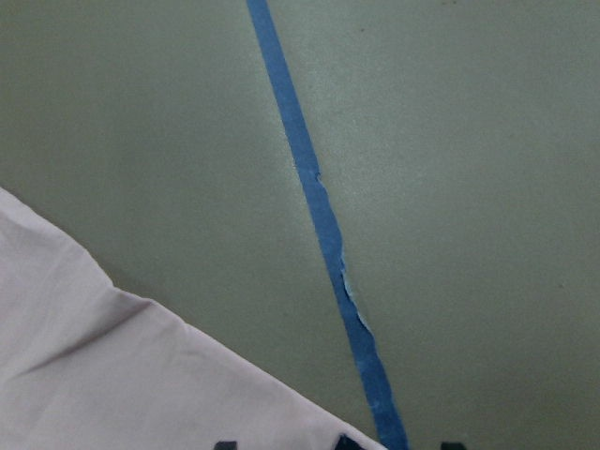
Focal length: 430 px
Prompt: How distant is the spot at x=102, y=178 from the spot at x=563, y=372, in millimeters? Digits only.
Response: 212

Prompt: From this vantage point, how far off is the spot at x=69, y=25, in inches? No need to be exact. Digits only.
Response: 9

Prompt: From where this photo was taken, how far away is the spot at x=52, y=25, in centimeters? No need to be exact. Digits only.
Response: 24

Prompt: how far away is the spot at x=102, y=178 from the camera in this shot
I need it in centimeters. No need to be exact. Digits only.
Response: 21

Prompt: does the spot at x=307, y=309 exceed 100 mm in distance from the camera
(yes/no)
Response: yes

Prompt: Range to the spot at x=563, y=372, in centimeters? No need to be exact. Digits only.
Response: 16

